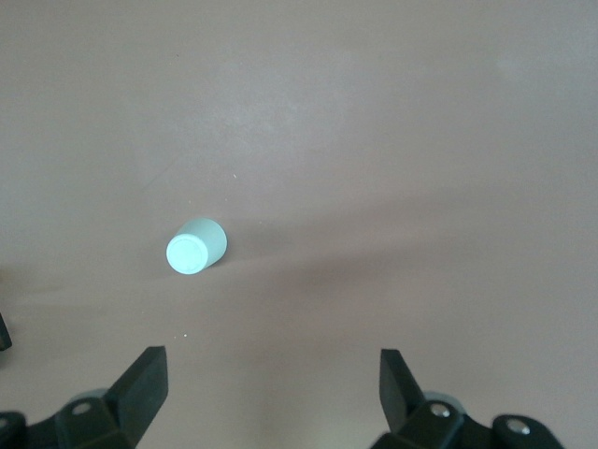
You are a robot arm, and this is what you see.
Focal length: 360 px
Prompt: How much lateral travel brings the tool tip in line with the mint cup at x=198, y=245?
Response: It's 122 millimetres left.

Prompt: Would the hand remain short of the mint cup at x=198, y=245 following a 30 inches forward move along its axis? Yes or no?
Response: no

